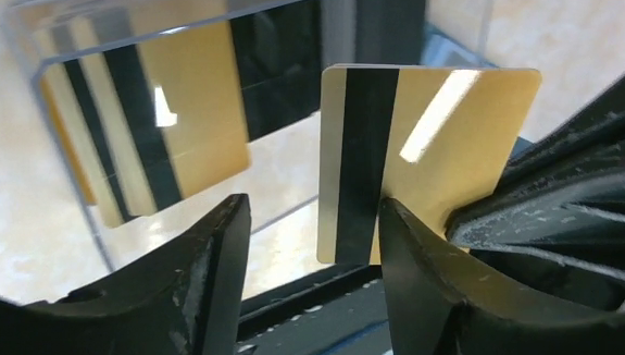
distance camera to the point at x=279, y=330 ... 36.1 cm
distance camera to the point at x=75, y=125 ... 16.6 cm
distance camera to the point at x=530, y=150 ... 14.5 cm
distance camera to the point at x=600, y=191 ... 13.4 cm
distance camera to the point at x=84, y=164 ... 17.6 cm
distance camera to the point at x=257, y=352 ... 35.6 cm
